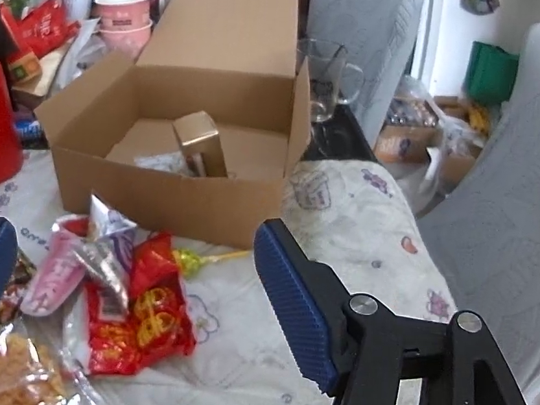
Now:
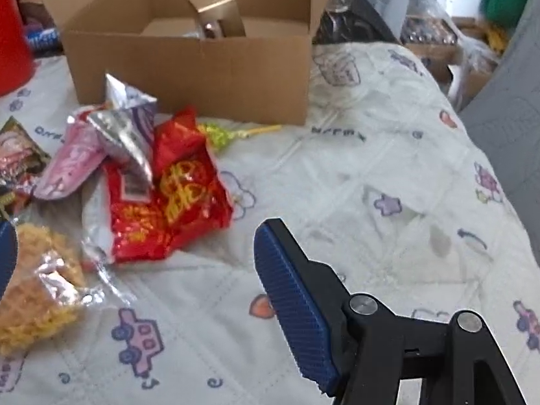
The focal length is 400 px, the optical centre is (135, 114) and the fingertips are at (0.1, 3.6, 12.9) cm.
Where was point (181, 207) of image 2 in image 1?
[152, 334]
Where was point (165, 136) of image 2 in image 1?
[142, 262]
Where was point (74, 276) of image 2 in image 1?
[54, 384]
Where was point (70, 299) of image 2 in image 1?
out of view
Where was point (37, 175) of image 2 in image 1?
[23, 287]
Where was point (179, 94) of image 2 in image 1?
[158, 217]
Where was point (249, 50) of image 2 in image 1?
[226, 189]
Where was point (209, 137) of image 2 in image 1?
[182, 265]
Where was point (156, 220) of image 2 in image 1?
[129, 339]
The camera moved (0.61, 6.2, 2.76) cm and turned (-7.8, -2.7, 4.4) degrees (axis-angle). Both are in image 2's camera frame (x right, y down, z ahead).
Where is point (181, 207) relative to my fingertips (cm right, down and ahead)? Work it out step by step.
Match in image 1: (152, 334)
Lens distortion: too large to triangulate
Depth ≈ 25.1 cm
Right of the camera ≈ 2.9 cm
Down from the camera ≈ 6.0 cm
Offset = (right, down, depth) − fingertips = (2.9, 6.0, 25.1) − (0.1, 3.6, 12.9) = (2.8, 2.4, 12.2) cm
Between the fingers? no
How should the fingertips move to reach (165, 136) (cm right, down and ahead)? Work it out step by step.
Match in image 1: (142, 262)
Lens distortion: too large to triangulate
Depth ≈ 30.6 cm
Right of the camera = (x − centre x) × depth / focal length = (165 − 135) × 30.6 / 400 = 2.3 cm
Down from the camera = (y − centre y) × depth / focal length = (136 − 114) × 30.6 / 400 = 1.7 cm
Offset = (right, down, depth) − fingertips = (2.3, 1.7, 30.6) − (0.1, 3.6, 12.9) = (2.2, -1.9, 17.7) cm
Between the fingers? no
